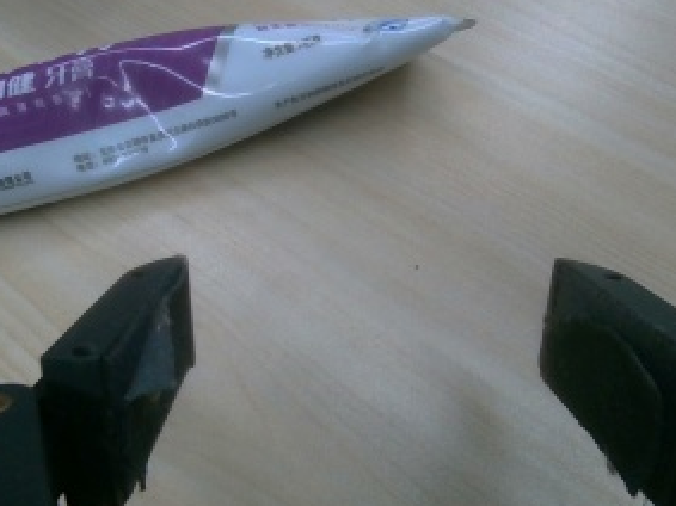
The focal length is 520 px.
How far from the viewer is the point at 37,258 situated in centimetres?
14.1

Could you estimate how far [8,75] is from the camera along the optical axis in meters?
0.136

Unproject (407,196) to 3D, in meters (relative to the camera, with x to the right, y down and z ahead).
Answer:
(0.020, -0.016, 0.152)

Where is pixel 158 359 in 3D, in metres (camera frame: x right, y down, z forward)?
(-0.028, 0.016, 0.079)

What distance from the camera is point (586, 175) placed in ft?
0.513

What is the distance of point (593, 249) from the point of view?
145mm

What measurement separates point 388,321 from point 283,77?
0.071 meters

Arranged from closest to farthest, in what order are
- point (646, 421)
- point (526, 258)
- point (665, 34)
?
point (646, 421) < point (526, 258) < point (665, 34)

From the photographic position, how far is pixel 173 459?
0.386 ft

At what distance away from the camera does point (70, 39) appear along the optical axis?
183 mm

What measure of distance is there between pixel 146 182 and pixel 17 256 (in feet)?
0.134

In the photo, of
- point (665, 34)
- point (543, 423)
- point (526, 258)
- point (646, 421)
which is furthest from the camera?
point (665, 34)

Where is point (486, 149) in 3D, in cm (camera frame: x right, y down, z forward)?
(4.5, -3.2, 16.1)

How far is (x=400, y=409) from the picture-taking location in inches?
4.88

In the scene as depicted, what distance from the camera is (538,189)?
154 millimetres

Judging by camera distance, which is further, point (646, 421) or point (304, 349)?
point (304, 349)

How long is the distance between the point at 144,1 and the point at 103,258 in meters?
0.110

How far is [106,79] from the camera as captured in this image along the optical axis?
0.447ft

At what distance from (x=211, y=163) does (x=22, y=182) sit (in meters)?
0.051

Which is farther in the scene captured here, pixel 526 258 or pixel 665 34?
pixel 665 34

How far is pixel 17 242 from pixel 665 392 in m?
0.154

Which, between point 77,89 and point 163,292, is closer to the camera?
point 163,292

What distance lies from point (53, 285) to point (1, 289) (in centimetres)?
1.4
